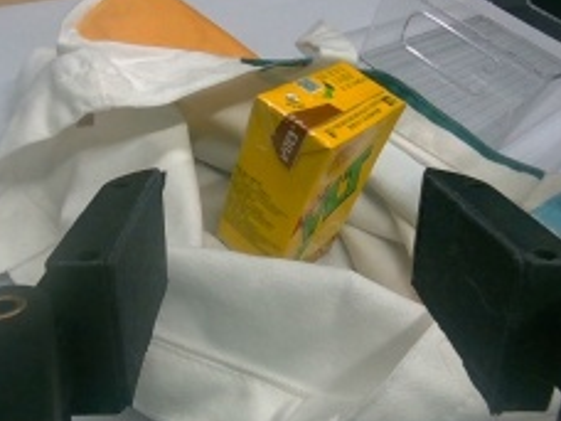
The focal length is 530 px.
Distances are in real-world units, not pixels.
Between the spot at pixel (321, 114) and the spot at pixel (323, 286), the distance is 7.4cm.
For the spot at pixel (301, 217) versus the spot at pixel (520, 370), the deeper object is the spot at pixel (301, 217).
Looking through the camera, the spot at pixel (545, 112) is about 49.5cm away.
